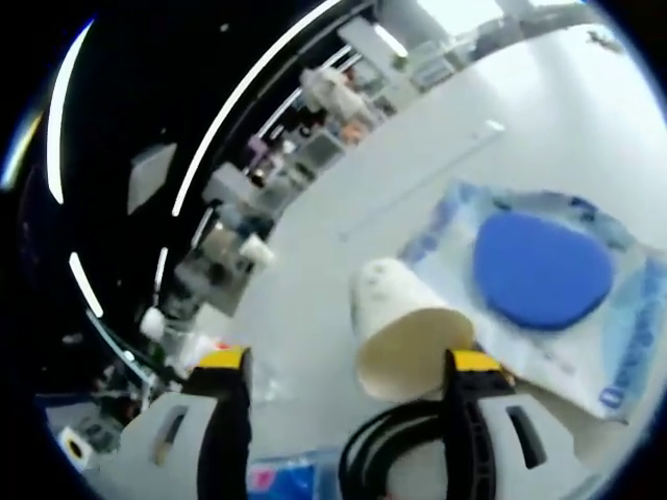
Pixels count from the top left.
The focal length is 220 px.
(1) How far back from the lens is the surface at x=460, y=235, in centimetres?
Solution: 16.1
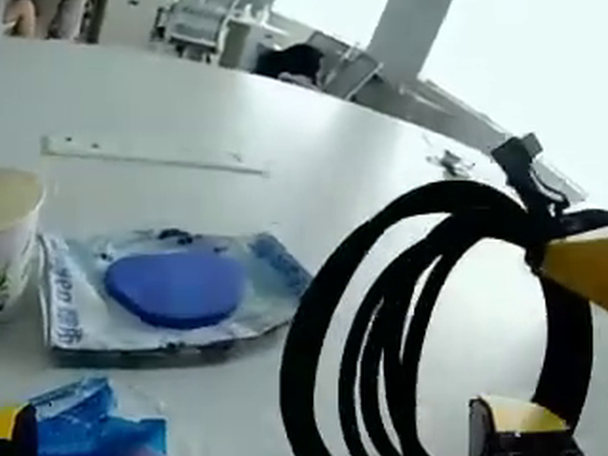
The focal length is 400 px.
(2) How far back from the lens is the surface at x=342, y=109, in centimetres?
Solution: 113.9
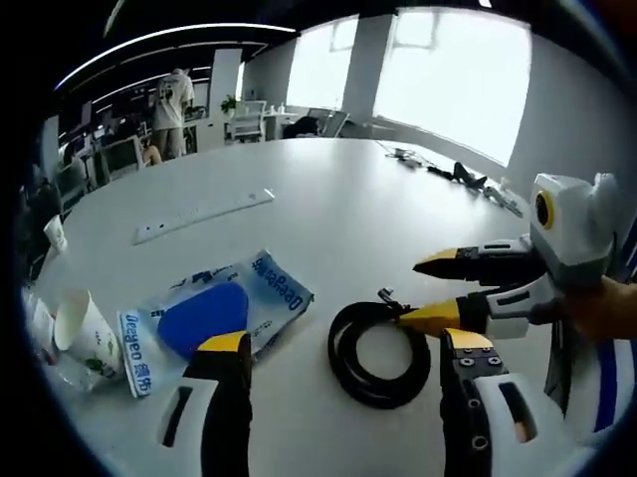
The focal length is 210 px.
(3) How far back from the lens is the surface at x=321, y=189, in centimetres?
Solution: 46.6
